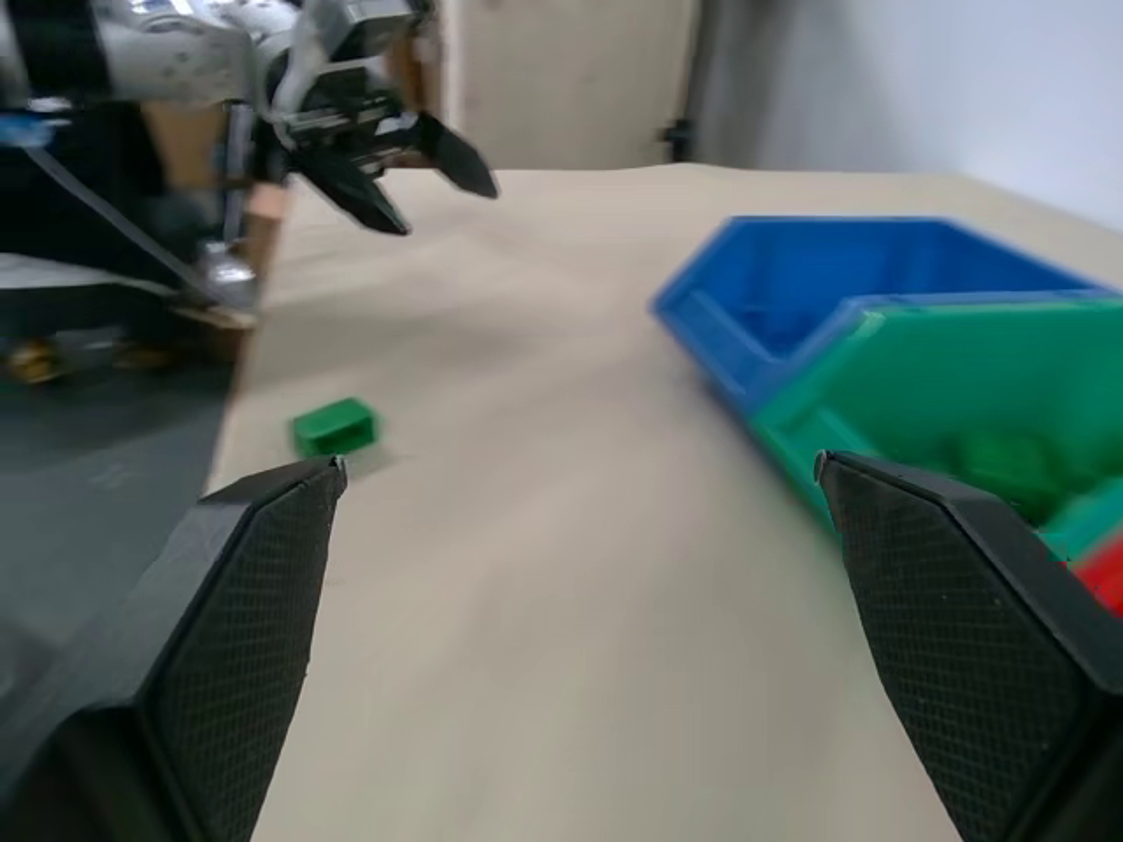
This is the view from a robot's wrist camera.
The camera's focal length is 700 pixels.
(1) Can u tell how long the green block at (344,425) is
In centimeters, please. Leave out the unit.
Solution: 3.3
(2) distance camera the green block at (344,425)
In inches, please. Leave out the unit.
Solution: 11.1
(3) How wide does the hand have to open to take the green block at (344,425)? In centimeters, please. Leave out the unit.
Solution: 2.2
